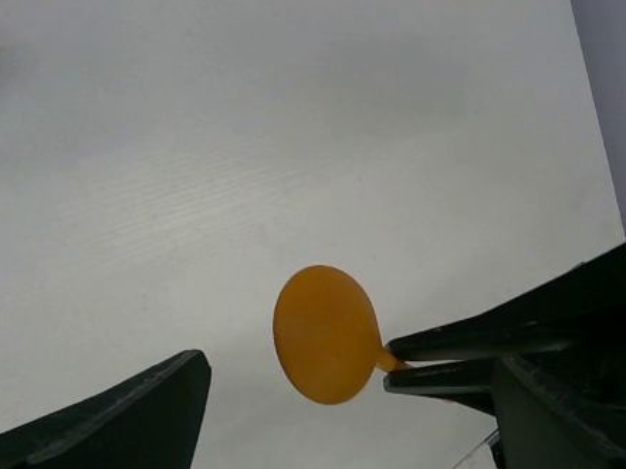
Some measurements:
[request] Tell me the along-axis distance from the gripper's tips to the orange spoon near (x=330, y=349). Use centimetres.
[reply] 1.6 centimetres forward.
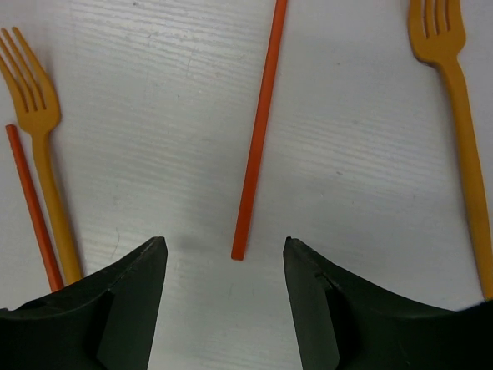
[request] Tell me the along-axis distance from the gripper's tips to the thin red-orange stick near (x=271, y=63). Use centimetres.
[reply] 6.8 centimetres forward.
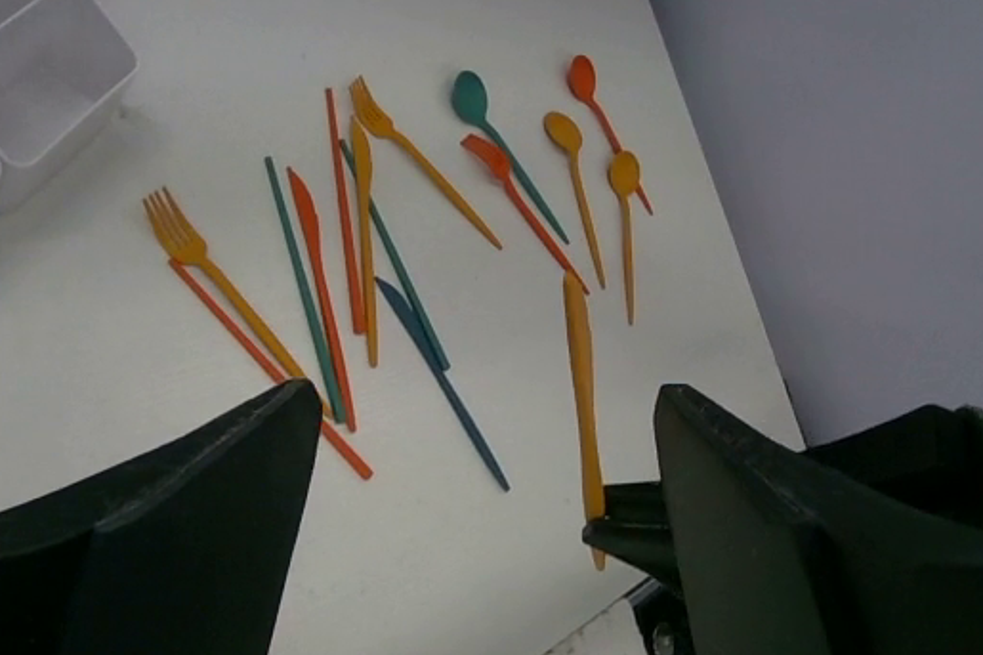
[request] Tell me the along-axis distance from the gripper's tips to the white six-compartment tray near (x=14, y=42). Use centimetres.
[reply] 25.0 centimetres forward.
